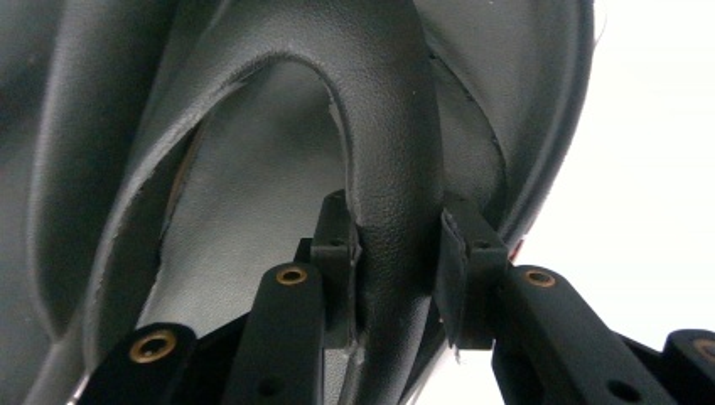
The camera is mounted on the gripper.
Tell me how far it is between the spot at (685,248) and the spot at (645,85). Use centimeters. No need to be exact. 13 cm
Tell me how far it is between the spot at (397,88) and the spot at (700,210). Use centimeters. No need to be exact. 31 cm
Tell me how far it is between the spot at (407,210) and the spot at (236,252). Use centimeters. No need to be exact. 11 cm
The spot at (645,85): how much farther than the spot at (407,210), in centimeters? No need to be exact. The spot at (645,85) sits 18 cm further back.
For this image, is the camera closer to the spot at (397,88) or not, when compared with the spot at (685,248)? (yes/no) Yes
Guess how far the spot at (236,252) is from the lens. Use centimeters. No need to be exact. Maybe 17 cm.
Which sits in front relative to the camera, the spot at (700,210) or the spot at (552,287)? That's the spot at (552,287).
